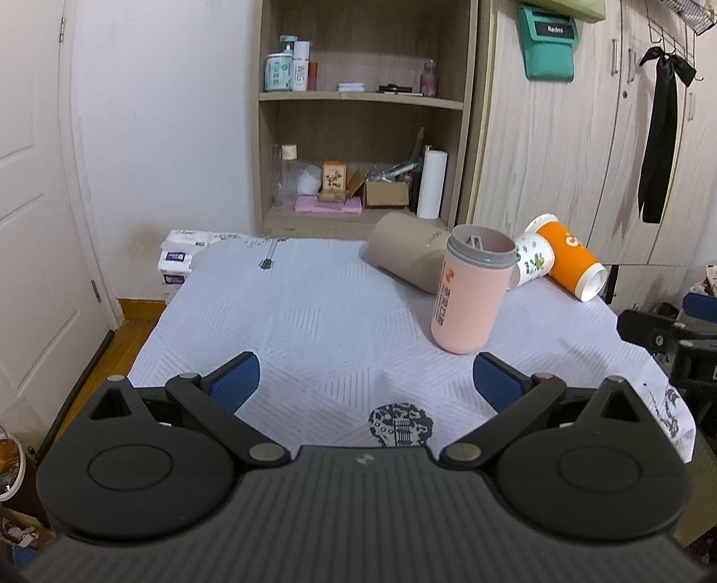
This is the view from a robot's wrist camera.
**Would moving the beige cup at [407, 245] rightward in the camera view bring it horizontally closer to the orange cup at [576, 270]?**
yes

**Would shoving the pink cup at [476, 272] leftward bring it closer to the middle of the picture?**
yes

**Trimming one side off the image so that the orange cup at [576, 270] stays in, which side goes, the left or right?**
left

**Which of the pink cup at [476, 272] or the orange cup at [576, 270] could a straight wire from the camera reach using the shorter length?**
the pink cup

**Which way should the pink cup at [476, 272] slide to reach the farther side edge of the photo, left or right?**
left

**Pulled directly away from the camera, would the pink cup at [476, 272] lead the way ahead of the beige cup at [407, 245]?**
no

